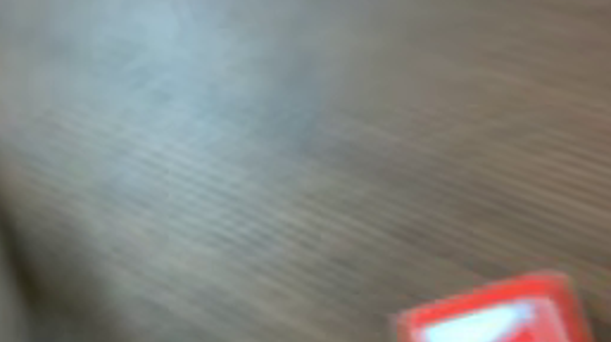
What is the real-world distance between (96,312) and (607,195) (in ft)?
0.42

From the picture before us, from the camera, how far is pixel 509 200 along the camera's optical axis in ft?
0.61

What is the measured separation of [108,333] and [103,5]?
3.85 inches

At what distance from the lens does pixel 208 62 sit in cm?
21.5

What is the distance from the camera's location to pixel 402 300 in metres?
0.19

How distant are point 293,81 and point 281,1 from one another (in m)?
0.02

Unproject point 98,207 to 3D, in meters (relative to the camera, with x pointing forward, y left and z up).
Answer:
(0.215, 0.059, -0.010)

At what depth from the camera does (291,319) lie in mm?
193

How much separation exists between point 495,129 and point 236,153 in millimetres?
64

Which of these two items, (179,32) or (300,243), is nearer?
(300,243)

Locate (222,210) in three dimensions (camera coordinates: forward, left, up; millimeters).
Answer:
(205, 23, -10)

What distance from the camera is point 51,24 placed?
23.3 centimetres

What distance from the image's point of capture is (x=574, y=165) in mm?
184

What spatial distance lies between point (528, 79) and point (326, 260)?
6.2cm

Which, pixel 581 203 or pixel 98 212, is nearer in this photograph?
pixel 581 203

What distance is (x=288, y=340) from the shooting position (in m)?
0.19

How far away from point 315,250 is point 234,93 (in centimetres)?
4.9

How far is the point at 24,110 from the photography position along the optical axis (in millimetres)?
229

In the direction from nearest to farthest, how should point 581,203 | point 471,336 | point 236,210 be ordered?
1. point 471,336
2. point 581,203
3. point 236,210

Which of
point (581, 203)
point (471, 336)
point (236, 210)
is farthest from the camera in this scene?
point (236, 210)

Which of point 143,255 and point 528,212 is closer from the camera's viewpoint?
point 528,212

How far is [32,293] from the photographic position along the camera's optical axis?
8.45 inches

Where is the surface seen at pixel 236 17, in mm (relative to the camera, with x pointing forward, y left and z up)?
(215, 20, 42)
